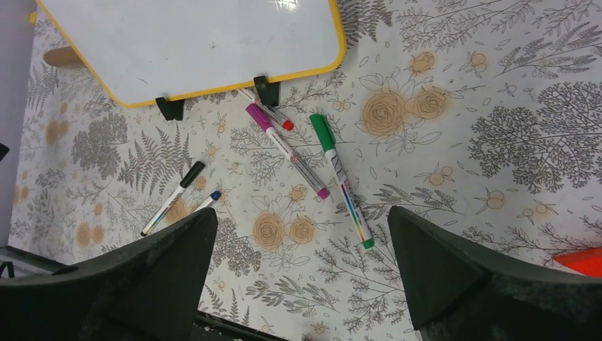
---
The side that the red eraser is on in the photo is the right.
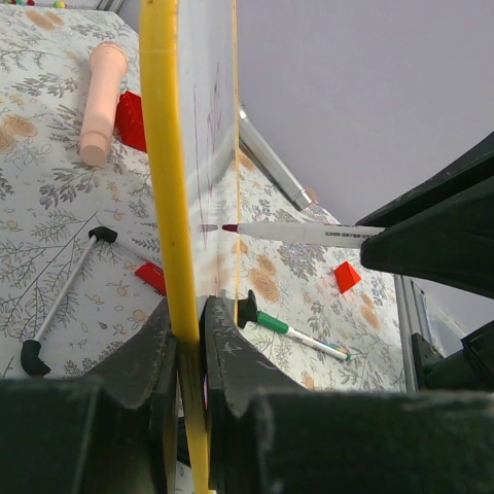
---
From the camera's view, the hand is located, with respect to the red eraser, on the right.
